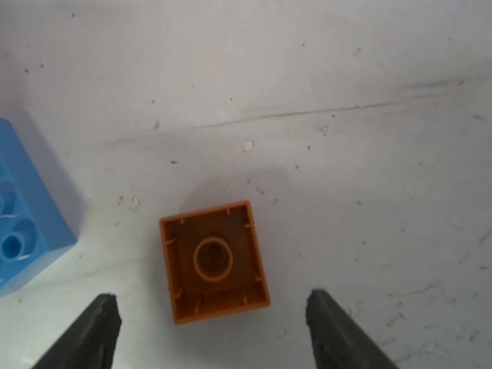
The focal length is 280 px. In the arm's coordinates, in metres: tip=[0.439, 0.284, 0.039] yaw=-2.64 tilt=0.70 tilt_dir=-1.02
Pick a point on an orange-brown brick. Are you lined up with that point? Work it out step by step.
Orange-brown brick: pixel (213, 245)
Going straight down, the gripper lands at: (209, 308)
Error right in the image ≈ 0.001 m
Error up in the image ≈ 0.019 m
Image right, in the arm's axes = (cos(yaw), sin(yaw)) = (cos(-2.64), sin(-2.64)) = (-0.877, -0.481)
Image up, in the arm's axes = (-sin(yaw), cos(yaw)) = (0.481, -0.877)
Move = error right · image right + error up · image up = 0.001 · (-0.877, -0.481) + 0.019 · (0.481, -0.877) = (0.008, -0.017) m
Target = tip + move = (0.439, 0.284) + (0.008, -0.017) = (0.447, 0.267) m
Length of the move = √(0.008² + (-0.017)²) = 0.019 m
Lined up (within 0.02 m)? 0.019 < 0.02, so yes
